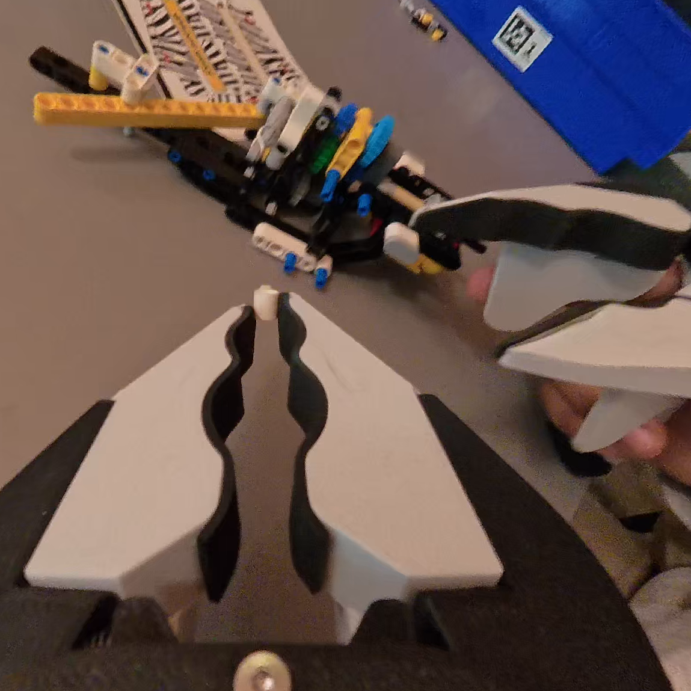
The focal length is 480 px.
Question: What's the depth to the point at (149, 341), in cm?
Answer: 17.0

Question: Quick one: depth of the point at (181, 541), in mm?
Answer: 65

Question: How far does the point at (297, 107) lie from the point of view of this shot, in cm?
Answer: 20.1

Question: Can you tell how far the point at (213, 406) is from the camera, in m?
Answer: 0.092

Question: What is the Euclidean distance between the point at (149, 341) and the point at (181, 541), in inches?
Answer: 4.7

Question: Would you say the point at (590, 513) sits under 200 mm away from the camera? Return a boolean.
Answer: false

